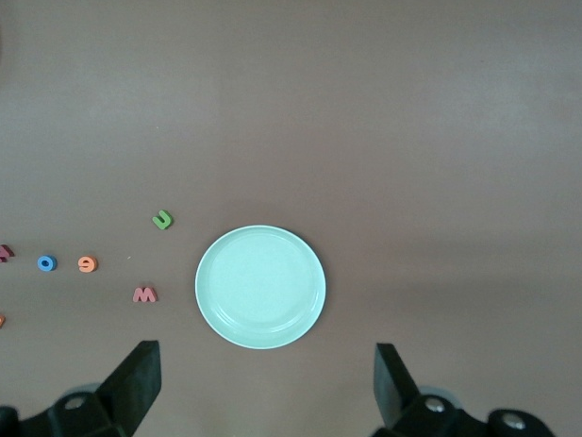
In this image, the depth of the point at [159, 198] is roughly 56.1cm.
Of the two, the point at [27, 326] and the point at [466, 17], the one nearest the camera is the point at [466, 17].
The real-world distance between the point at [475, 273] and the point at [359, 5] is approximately 43.6cm.
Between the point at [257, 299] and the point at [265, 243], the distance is 9.2cm.
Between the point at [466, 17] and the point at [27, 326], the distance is 82.9cm.
